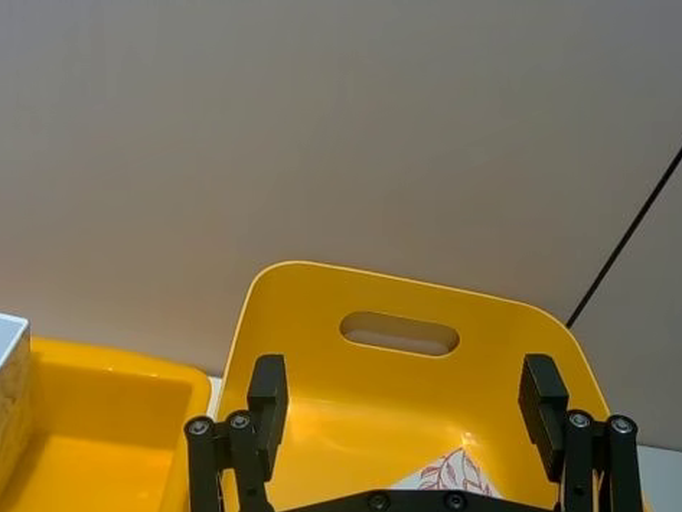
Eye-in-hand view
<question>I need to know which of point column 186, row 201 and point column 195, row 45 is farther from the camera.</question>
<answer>point column 186, row 201</answer>
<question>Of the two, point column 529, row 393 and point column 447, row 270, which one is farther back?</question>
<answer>point column 447, row 270</answer>
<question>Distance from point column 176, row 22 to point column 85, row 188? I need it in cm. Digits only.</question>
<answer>11.1</answer>
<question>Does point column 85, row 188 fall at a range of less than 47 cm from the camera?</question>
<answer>yes</answer>
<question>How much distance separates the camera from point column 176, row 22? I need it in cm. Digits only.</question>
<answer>26.1</answer>
